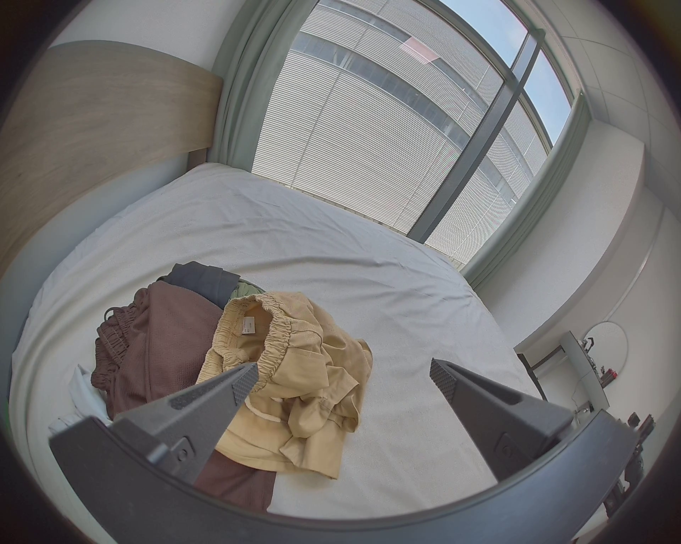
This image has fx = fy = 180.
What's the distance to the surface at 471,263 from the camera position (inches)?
It's roughly 62.2 in from the lens.

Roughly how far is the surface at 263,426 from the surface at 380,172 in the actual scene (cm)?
Around 139.3 cm, point to point.

